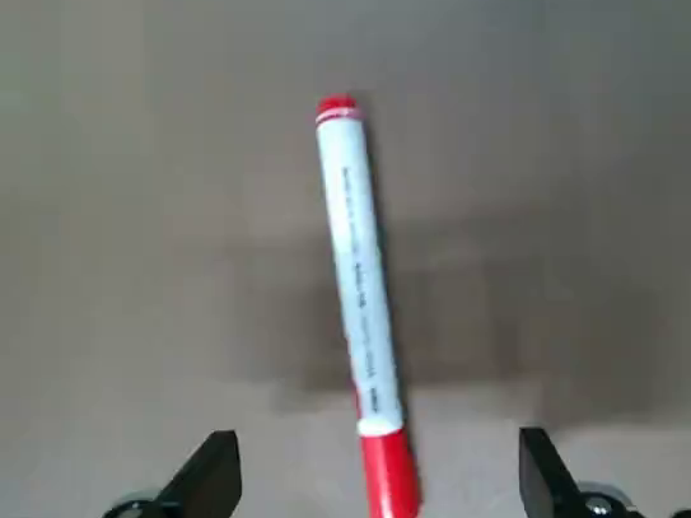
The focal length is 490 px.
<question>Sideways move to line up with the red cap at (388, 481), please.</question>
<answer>Roughly 0.2 centimeters to the right.</answer>
